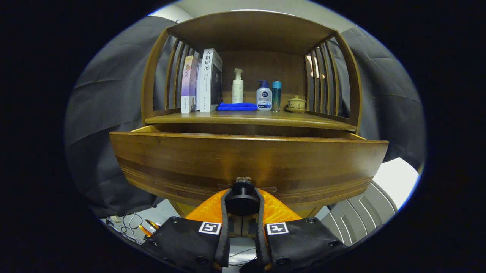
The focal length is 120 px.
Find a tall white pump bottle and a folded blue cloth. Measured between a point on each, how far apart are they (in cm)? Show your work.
Tall white pump bottle: pixel (238, 86), depth ≈ 42.9 cm
Folded blue cloth: pixel (237, 106), depth ≈ 39.7 cm
Difference across the image ≈ 10.6 cm
Depth difference = 42.9 − 39.7 = 3.2 cm
Straight-line distance = √(difference across the image² + depth difference²) = √(10.6² + 3.2²) = 11.1 cm
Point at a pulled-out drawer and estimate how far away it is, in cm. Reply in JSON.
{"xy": [248, 159], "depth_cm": 13.7}
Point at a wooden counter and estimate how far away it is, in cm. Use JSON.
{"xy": [251, 118], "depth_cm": 23.4}
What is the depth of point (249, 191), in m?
0.130
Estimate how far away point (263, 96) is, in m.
0.428
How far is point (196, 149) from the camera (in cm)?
13.5
